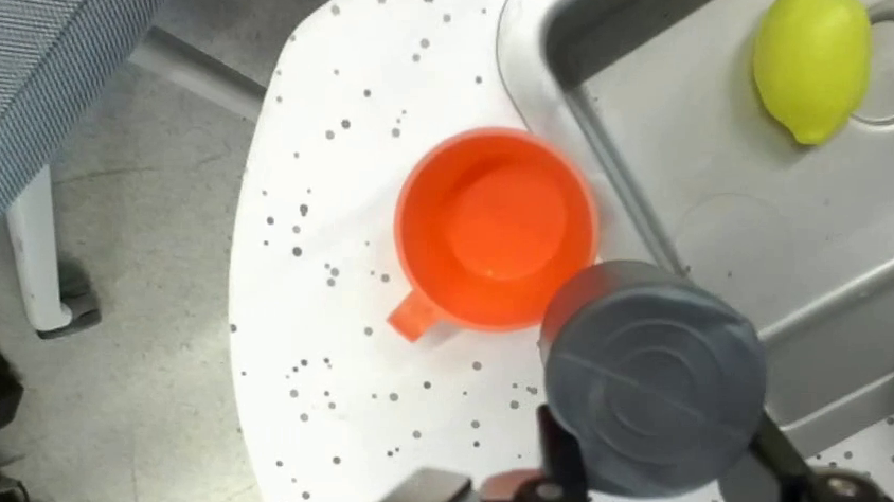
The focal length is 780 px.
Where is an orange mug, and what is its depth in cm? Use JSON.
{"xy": [499, 229], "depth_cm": 25.2}
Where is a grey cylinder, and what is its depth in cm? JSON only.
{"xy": [656, 382], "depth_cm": 14.3}
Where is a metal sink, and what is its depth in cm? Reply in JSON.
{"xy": [751, 197], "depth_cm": 31.5}
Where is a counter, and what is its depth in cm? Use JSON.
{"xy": [350, 337], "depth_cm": 27.3}
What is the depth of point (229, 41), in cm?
77.5
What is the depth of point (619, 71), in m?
0.30
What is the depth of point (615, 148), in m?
0.31
